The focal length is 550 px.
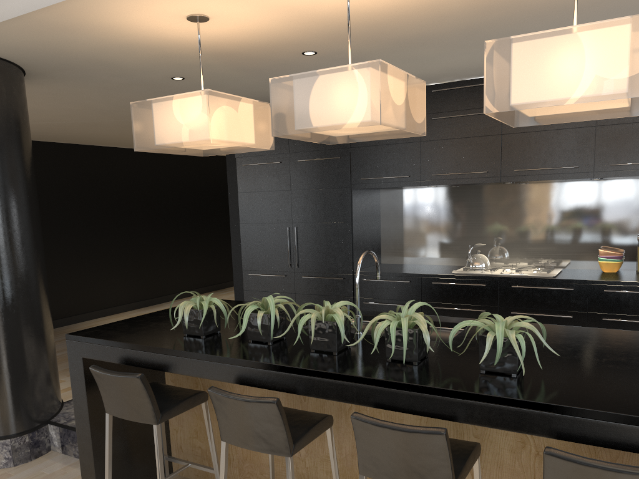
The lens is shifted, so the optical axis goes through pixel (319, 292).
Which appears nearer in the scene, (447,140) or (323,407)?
(323,407)

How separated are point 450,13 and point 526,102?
4.49ft

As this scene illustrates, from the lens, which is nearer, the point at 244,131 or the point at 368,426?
the point at 368,426

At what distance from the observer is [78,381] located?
3043 mm

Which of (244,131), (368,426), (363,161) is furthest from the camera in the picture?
(363,161)

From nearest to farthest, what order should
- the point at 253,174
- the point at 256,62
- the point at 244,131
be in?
the point at 244,131 → the point at 256,62 → the point at 253,174

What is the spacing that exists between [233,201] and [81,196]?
11.8ft

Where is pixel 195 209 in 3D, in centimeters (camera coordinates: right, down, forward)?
(-242, -161, 1070)

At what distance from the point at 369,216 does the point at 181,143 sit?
327cm

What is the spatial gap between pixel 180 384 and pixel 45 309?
136cm

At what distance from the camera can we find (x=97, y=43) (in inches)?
132

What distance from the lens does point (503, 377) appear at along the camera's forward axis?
207cm

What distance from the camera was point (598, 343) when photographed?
2472 mm

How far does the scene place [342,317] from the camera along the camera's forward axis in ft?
7.96

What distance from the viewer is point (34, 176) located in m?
4.02

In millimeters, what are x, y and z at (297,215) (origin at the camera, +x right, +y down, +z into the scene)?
(-227, -809, 5802)

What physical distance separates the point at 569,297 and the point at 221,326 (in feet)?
9.97

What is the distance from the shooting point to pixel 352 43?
139 inches

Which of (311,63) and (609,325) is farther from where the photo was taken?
(609,325)

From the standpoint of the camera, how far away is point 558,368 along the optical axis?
215 cm

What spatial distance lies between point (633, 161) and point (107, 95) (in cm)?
440

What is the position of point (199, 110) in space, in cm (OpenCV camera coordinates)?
(-59, -89, 270)

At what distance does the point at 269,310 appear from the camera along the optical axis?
2691mm
